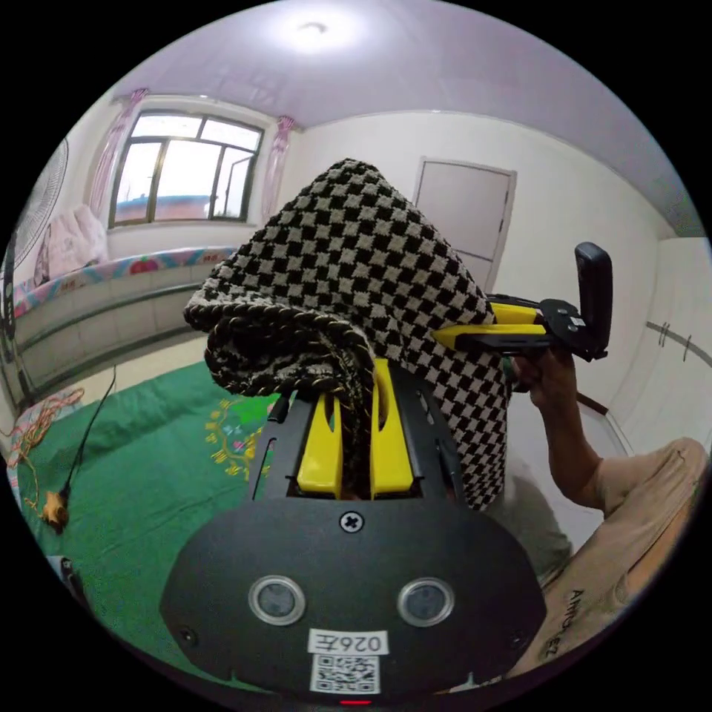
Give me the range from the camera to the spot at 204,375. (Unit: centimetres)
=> About 27.2 cm from the camera.
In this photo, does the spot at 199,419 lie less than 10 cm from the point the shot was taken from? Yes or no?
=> no
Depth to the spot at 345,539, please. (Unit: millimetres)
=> Roughly 42 mm.
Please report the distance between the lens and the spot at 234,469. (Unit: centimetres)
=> Looks like 17.6 cm.
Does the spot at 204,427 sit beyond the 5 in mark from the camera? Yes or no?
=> yes
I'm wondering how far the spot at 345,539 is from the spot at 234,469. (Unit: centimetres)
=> The distance is about 19.5 cm.
